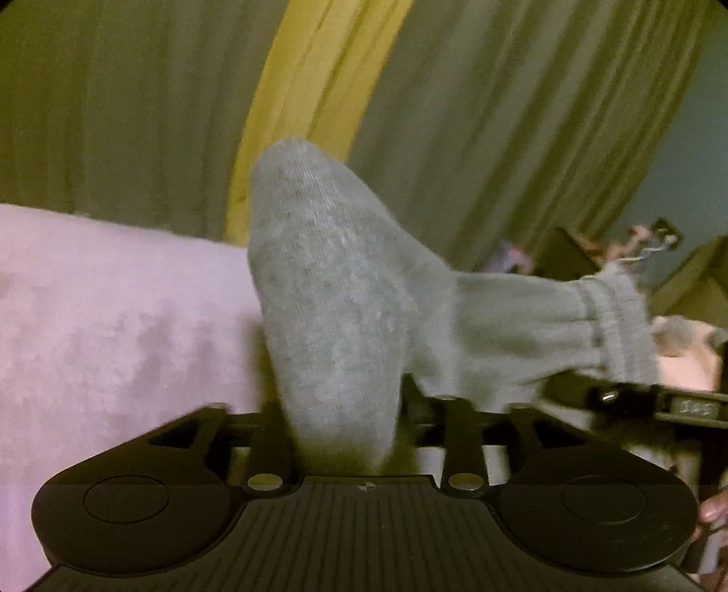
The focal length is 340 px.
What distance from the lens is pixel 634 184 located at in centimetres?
120.6

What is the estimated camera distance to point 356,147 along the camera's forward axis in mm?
988

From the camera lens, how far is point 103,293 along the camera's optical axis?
27.1 cm

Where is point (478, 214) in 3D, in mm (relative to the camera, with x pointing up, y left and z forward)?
(329, -422, 1202)

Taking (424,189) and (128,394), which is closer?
(128,394)

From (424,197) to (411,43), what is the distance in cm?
52.3

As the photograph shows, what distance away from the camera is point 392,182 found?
106.9 centimetres

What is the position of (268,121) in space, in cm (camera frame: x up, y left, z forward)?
(53.7, 28.3, 89.2)

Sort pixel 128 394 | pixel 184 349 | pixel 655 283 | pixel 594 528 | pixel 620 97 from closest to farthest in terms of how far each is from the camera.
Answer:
pixel 594 528 < pixel 128 394 < pixel 184 349 < pixel 620 97 < pixel 655 283

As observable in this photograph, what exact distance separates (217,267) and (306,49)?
0.783 m

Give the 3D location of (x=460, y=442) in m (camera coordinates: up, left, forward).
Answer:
(-0.034, -0.024, 0.078)

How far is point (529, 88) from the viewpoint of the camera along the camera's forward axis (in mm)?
890

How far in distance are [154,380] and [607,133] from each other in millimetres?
1596

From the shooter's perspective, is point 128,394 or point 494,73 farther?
point 494,73

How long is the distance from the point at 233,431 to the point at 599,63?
150.0 centimetres

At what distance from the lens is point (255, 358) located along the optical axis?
0.299 m

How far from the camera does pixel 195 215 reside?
1.014 meters

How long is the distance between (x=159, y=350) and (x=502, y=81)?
114.6cm

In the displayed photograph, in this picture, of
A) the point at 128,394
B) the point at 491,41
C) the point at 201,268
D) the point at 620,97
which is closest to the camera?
the point at 128,394

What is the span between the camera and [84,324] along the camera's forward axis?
23.8 centimetres

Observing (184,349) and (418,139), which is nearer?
(184,349)

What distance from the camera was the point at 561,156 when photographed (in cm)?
107.3

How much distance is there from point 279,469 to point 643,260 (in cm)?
169.6
